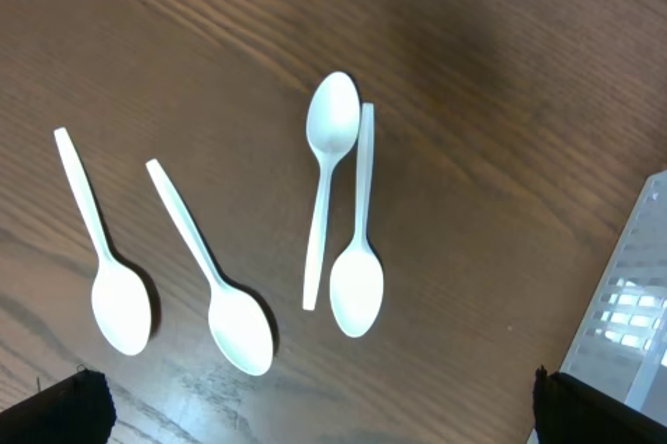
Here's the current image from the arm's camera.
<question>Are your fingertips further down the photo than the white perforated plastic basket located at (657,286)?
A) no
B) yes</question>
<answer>B</answer>
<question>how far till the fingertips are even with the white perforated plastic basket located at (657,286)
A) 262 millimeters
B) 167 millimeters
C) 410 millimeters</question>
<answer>B</answer>
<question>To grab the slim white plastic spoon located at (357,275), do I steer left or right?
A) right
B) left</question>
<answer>A</answer>
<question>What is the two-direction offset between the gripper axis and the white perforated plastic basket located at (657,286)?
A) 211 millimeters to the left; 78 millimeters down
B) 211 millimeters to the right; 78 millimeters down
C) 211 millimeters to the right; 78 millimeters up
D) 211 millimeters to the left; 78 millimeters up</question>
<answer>B</answer>
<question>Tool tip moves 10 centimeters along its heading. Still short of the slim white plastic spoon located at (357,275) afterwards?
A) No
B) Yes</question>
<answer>B</answer>
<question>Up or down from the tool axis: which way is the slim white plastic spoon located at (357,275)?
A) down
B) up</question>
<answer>A</answer>
